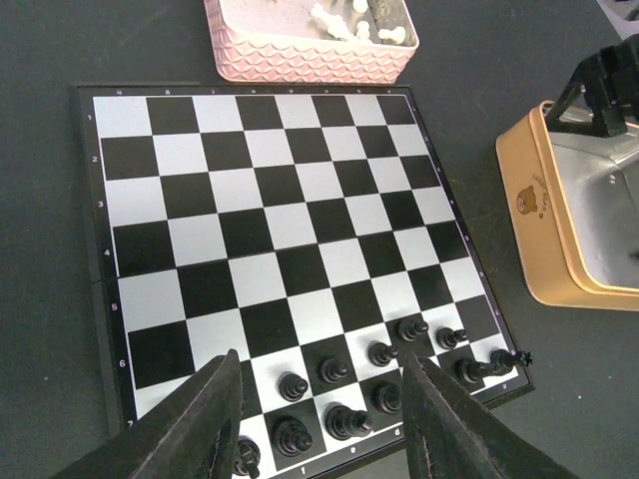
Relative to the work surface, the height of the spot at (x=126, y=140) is 0.016 metres.
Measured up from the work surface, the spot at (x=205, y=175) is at 0.016 metres.
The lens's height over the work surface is 0.258 metres.
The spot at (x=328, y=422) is 0.018 metres above the work surface.
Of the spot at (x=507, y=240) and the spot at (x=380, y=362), the spot at (x=507, y=240) is lower.
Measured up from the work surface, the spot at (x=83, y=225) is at 0.000 metres.
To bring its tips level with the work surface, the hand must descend 0.162 metres.
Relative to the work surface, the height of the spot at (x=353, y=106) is 0.016 metres.
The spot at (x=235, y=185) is 0.016 metres above the work surface.
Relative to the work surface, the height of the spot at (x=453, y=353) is 0.016 metres.
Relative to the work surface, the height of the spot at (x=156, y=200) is 0.016 metres.
